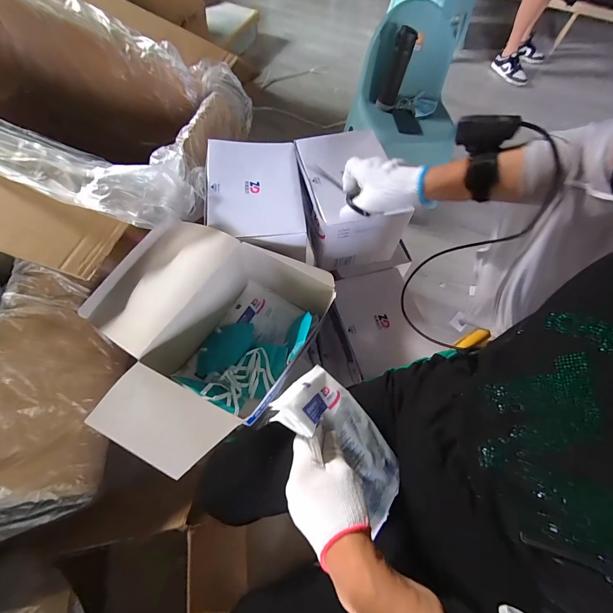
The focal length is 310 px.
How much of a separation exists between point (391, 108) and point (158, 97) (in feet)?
2.809

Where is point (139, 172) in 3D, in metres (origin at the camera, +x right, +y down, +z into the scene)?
(-0.292, -0.235, 0.543)

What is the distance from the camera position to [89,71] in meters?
0.822

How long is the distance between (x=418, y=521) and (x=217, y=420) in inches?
11.42

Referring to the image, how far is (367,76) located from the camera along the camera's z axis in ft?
3.851

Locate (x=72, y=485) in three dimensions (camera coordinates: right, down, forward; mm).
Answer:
(-365, 279, 484)

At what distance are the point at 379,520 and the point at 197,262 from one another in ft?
1.543

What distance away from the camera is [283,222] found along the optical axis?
0.617 metres

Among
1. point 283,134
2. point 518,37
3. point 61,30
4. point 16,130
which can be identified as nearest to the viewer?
point 16,130

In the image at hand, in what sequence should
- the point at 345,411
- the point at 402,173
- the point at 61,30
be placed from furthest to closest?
the point at 61,30, the point at 402,173, the point at 345,411

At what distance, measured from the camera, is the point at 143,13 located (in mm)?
847

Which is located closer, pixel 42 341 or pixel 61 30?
pixel 42 341

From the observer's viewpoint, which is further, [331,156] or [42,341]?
[331,156]

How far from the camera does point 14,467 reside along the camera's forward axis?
435 mm

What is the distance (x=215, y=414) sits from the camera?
1.459 feet

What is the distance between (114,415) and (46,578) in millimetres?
271

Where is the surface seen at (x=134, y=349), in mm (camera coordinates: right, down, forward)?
(-265, 67, 479)

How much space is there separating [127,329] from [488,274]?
667mm

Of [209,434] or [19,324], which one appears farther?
[19,324]

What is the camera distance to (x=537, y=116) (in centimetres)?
201.9

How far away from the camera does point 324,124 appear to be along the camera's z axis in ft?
5.567

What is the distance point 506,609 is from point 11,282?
2.558ft

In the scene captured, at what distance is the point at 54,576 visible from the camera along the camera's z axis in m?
0.453
